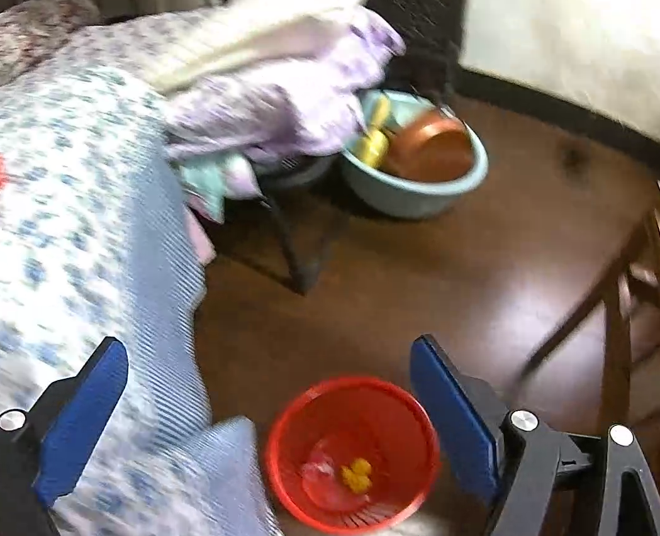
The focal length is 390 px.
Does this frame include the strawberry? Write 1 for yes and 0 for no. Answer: 0
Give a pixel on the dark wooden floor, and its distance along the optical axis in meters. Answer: <489, 286>, 0.809 m
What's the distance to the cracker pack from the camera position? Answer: I'd need a view that shows the cracker pack, and this one doesn't.
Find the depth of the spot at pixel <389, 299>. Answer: 0.787 m
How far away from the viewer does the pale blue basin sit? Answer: 0.827 m
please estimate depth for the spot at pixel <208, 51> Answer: 0.488 m
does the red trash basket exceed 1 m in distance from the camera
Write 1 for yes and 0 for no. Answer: 0
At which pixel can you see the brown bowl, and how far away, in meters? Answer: <436, 151>, 0.803 m
